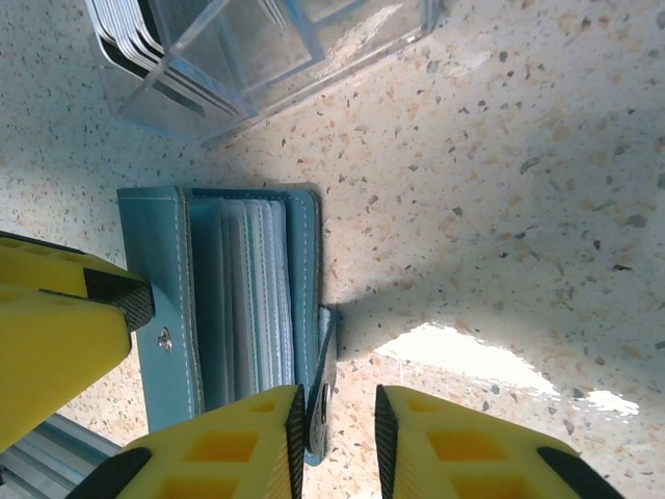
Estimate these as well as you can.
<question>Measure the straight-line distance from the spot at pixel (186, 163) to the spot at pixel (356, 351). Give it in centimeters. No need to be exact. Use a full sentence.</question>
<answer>The distance separating the spot at pixel (186, 163) and the spot at pixel (356, 351) is roughly 10 centimeters.</answer>
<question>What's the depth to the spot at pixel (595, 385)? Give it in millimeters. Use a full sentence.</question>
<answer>The spot at pixel (595, 385) appears at a camera distance of 105 millimeters.</answer>
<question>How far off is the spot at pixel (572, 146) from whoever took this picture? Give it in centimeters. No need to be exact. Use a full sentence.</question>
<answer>Relative to the camera, the spot at pixel (572, 146) sits at a depth of 10 centimeters.</answer>
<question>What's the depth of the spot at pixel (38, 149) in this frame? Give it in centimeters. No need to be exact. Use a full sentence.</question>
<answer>Relative to the camera, the spot at pixel (38, 149) sits at a depth of 21 centimeters.</answer>
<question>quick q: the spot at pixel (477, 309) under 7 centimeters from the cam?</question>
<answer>no</answer>
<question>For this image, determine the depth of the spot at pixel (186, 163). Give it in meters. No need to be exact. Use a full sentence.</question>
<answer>The z-distance from the camera to the spot at pixel (186, 163) is 0.16 meters.</answer>
